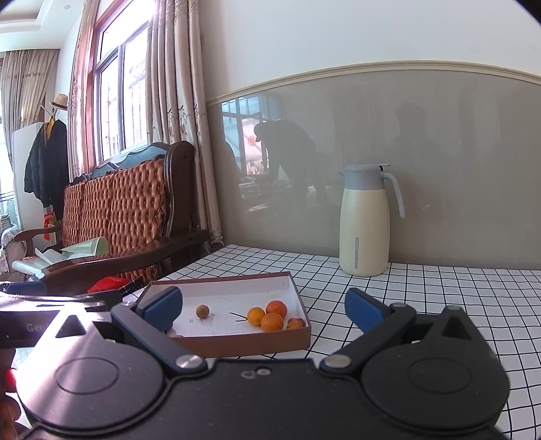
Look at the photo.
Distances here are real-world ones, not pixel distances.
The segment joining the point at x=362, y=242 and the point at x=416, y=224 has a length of 196 millimetres.
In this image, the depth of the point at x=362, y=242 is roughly 566 millimetres.
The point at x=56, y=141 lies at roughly 1635 millimetres from the camera.
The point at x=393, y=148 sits 595 millimetres from the camera.
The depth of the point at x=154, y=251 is 715 millimetres.
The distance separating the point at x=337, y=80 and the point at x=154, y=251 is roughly 746 millimetres.
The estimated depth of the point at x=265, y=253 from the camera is 818 millimetres.
